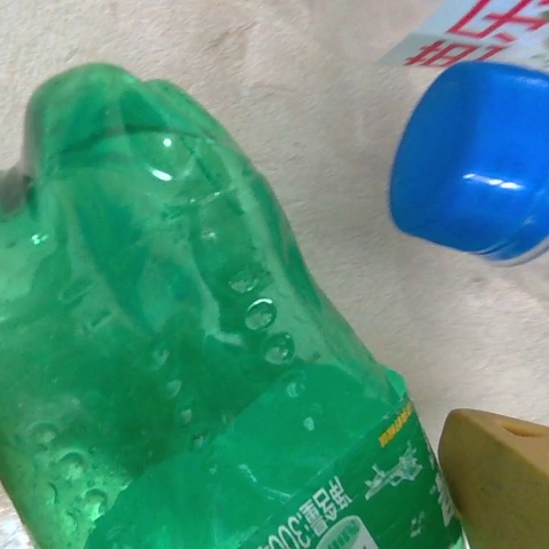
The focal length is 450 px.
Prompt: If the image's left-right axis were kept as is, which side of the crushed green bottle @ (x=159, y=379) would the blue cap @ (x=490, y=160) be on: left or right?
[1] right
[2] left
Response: 1

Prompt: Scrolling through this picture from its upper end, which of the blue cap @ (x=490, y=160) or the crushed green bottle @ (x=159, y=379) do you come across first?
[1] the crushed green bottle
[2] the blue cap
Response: 2

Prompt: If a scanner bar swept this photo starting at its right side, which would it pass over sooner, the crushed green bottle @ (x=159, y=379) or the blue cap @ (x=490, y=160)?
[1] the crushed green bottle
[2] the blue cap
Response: 2

